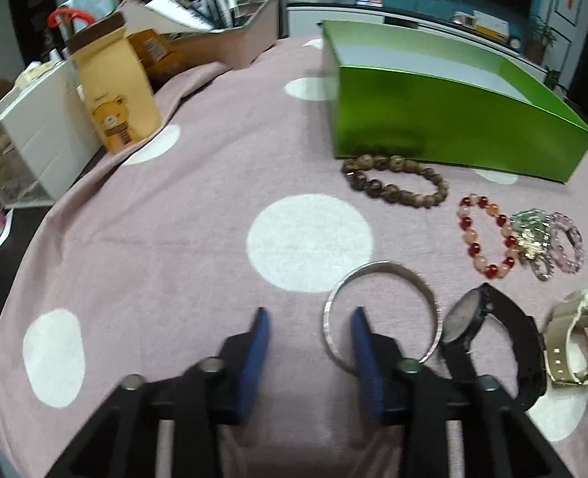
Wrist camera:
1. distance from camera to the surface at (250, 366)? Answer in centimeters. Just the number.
8.7
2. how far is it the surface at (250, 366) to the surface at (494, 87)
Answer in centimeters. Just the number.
46.4
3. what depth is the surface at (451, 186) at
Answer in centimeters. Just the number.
17.6
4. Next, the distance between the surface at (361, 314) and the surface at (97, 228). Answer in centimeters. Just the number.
19.4
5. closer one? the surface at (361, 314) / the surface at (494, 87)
surface at (361, 314)
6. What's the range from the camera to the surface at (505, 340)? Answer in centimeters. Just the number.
10.9
